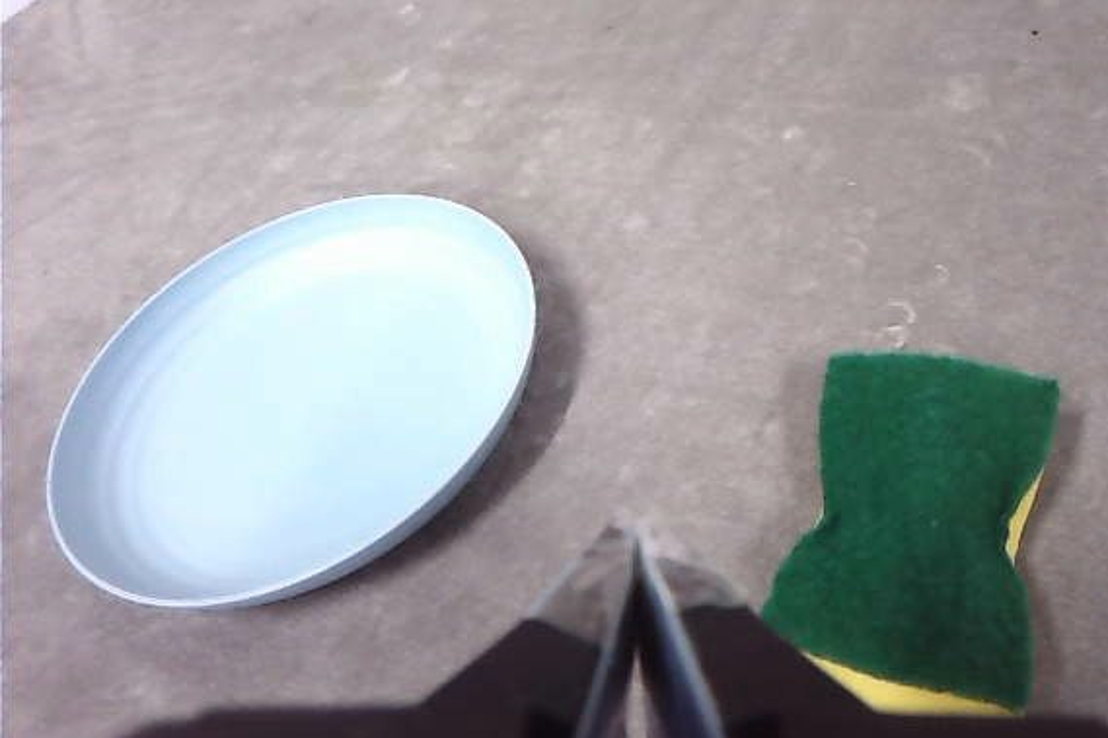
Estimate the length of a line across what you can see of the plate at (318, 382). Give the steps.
True size: about 19.7 cm
Edges: (62, 549), (523, 261)
Apparent size = sqrt((523 - 62)^2 + (549 - 261)^2) = 544 px
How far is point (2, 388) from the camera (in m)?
0.429
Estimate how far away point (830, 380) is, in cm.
27.9
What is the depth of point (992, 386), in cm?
25.9
